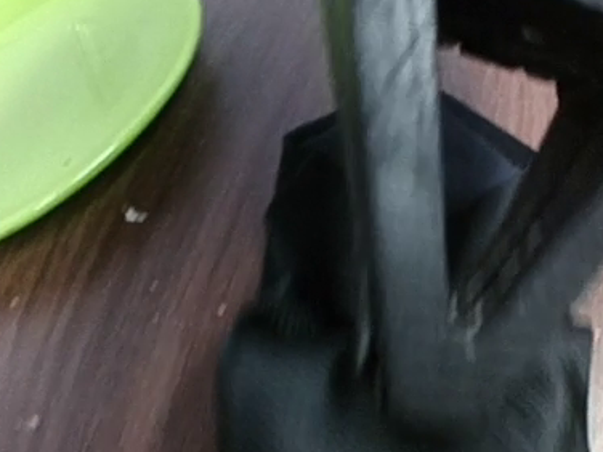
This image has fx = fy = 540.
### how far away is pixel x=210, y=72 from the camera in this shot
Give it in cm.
Pixel x=210, y=72 sits about 17.7 centimeters away.

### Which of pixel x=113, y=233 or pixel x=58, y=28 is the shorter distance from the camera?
Should be pixel x=113, y=233.

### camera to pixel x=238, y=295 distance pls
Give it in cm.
I'd say 12.8 centimeters.

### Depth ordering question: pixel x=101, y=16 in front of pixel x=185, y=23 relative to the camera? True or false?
false

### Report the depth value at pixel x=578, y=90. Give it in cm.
Close to 7.9 centimeters.

